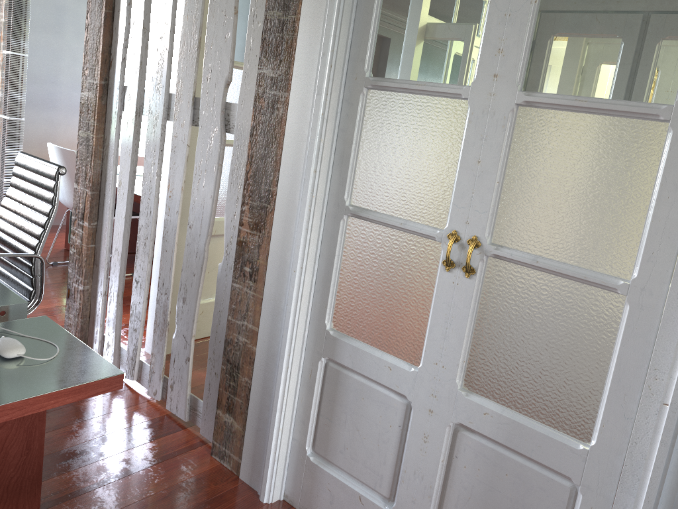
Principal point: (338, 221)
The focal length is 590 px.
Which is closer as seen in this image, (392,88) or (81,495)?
(392,88)

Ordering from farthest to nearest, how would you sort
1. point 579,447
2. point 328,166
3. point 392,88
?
1. point 328,166
2. point 392,88
3. point 579,447

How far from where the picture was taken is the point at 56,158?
161 inches

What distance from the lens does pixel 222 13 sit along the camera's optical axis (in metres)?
2.27

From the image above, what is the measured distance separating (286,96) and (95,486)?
153 centimetres

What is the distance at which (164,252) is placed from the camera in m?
2.58

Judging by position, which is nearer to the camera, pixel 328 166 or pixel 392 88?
pixel 392 88

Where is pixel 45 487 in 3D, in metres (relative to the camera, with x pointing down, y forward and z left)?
(0.92, 2.04, 1.02)

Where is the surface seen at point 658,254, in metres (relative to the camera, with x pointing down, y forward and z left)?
(0.07, 1.33, -0.73)

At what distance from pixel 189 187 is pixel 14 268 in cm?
90

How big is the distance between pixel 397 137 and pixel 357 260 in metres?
0.42

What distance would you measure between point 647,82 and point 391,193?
756 mm

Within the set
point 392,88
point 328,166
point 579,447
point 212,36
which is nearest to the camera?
point 579,447

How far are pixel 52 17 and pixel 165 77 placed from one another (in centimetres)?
341

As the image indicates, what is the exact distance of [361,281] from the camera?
1.91 m

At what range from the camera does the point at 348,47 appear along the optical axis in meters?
1.87

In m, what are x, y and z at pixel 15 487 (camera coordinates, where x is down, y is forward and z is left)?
(0.75, 1.67, 0.92)

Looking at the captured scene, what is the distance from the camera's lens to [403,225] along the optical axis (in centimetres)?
178

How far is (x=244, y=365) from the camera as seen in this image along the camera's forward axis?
7.23 ft

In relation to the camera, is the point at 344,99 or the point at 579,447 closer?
the point at 579,447

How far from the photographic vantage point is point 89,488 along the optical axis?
207cm

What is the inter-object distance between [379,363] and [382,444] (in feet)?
0.87

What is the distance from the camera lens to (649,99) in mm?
1348
